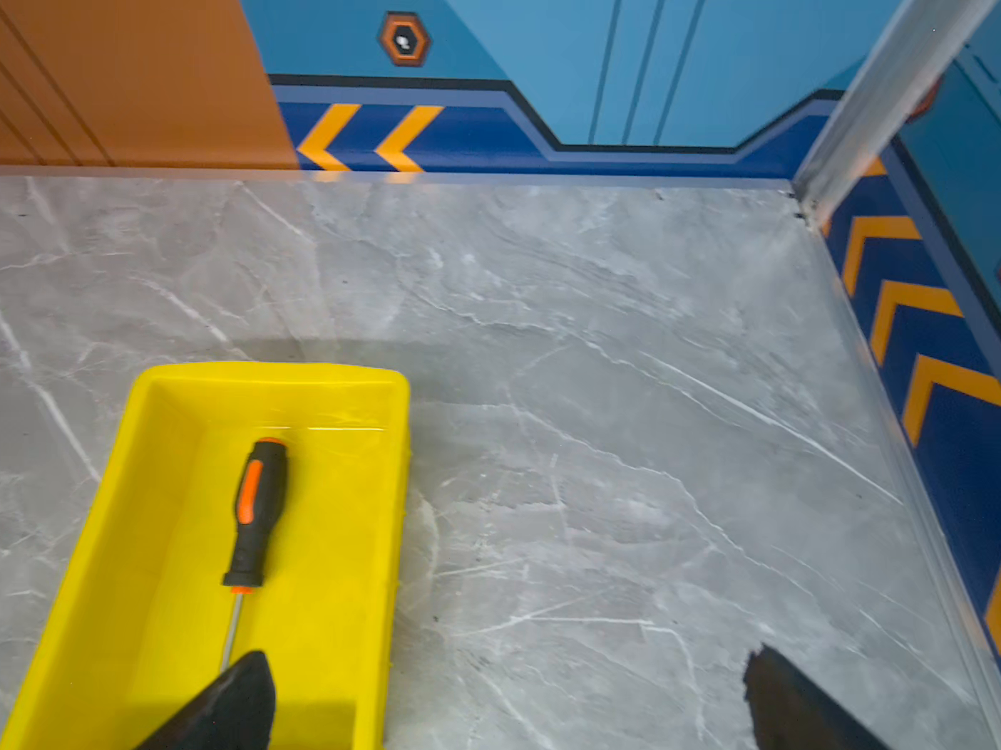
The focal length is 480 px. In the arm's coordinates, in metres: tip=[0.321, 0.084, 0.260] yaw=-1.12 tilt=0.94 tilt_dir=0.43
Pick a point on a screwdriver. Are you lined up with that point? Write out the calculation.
Screwdriver: pixel (262, 493)
Spot straight below the gripper: (498, 669)
Error right in the image ≈ -0.161 m
Error up in the image ≈ 0.103 m
Image right, in the arm's axes = (cos(yaw), sin(yaw)) = (cos(-1.12), sin(-1.12)) = (0.436, -0.900)
Image up, in the arm's axes = (-sin(yaw), cos(yaw)) = (0.900, 0.436)
Move = error right * image right + error up * image up = -0.161 * (0.436, -0.900) + 0.103 * (0.900, 0.436) = (0.023, 0.190) m
Goal = tip + move = (0.321, 0.084) + (0.023, 0.190) = (0.344, 0.274) m
Distance to move = sqrt(0.023^2 + 0.190^2) = 0.191 m
Lined up (within 0.02 m)? 0.191 >= 0.02, so no
